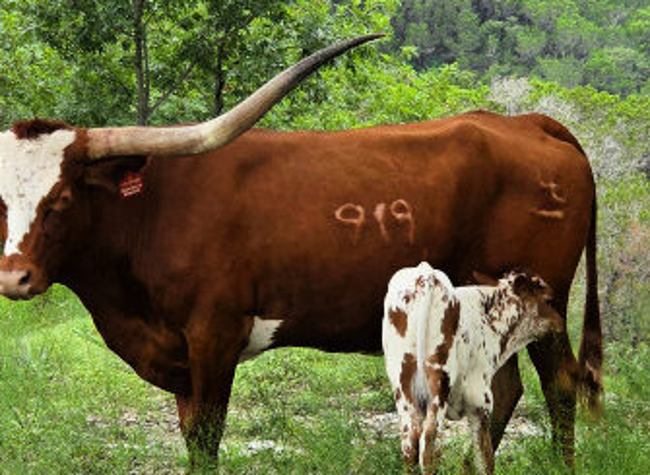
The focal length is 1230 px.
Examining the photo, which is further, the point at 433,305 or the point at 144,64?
the point at 144,64

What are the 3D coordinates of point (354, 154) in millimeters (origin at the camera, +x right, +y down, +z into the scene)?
(140, -401, 5898)

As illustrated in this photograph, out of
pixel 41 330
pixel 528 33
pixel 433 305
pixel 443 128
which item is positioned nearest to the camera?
pixel 433 305

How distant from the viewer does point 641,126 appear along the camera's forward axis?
29.8 m

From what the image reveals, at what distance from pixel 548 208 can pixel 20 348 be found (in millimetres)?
4372

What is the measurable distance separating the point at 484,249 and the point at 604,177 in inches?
806

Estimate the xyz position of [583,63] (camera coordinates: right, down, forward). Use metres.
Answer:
(11.87, -8.04, 56.57)

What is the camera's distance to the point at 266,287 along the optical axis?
5654 mm

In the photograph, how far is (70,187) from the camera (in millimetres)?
5326

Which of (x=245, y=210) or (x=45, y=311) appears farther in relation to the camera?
(x=45, y=311)

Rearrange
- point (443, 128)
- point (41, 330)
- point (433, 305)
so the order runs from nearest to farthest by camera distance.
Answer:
point (433, 305) → point (443, 128) → point (41, 330)

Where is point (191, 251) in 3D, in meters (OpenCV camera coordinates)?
(-0.60, 0.06, 5.54)

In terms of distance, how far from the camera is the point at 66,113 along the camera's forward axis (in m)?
13.3

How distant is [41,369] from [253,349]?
117 inches

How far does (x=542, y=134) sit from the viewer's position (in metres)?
6.39

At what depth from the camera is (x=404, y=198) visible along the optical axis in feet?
19.0

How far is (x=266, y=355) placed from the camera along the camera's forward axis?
9.61 m

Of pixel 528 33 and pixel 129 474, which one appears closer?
pixel 129 474

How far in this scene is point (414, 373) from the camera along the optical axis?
5.09 meters

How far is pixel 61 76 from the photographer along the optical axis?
14401 mm

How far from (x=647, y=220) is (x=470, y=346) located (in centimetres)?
1472

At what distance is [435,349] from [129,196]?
1.56 meters

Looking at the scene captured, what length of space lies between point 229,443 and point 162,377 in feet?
4.68
